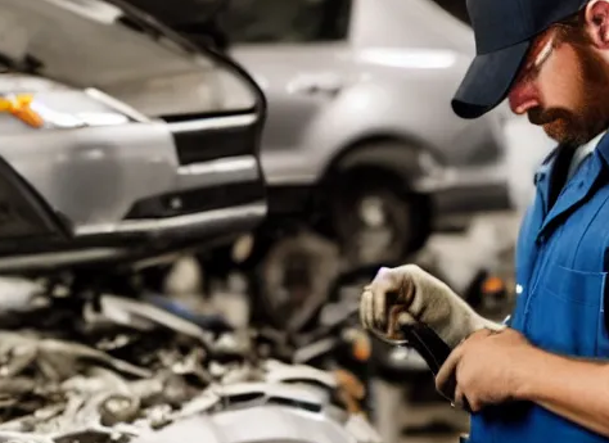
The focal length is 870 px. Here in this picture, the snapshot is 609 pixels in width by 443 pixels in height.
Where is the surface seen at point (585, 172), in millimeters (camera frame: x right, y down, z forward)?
(393, -69, 1206)

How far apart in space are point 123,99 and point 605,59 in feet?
4.28

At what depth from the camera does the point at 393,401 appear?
328 cm

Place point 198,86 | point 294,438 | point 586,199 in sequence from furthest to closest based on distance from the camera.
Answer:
point 198,86 → point 294,438 → point 586,199

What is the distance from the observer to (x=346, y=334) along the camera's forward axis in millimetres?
2576

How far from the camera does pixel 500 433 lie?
1277 mm

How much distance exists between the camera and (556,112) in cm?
119

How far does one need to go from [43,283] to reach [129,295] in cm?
30

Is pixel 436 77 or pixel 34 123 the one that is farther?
pixel 436 77

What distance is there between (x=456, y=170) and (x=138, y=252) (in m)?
0.96

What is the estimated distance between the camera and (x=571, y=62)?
1.16 metres

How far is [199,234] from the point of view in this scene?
7.56ft

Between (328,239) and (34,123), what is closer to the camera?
(34,123)

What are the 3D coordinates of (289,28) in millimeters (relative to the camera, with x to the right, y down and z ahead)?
(-39, -524, 2401)

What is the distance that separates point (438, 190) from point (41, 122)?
3.84 feet

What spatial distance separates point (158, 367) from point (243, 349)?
29cm

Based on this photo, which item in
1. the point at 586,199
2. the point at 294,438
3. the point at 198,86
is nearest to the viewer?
the point at 586,199

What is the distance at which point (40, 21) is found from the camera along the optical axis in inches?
82.6

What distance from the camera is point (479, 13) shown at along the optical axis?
1.24 meters

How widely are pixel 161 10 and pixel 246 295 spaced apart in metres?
0.88

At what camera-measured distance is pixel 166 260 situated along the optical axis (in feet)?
7.80

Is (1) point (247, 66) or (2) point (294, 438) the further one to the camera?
(1) point (247, 66)

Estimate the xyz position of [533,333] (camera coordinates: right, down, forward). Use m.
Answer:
(0.32, 0.16, 1.22)
